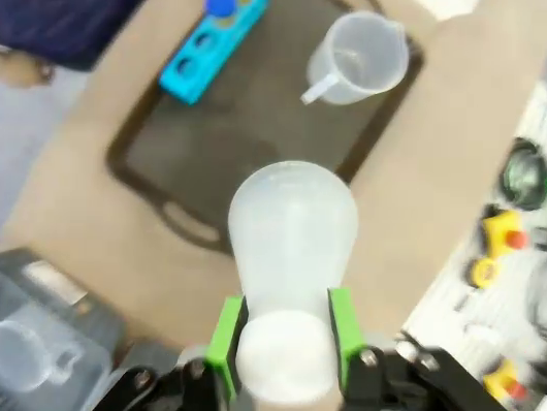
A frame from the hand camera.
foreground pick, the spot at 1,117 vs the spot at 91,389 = the spot at 91,389
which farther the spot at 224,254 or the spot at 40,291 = the spot at 224,254
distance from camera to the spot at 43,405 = 47.8 cm
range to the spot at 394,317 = 54.8 cm
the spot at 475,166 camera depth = 54.0 cm
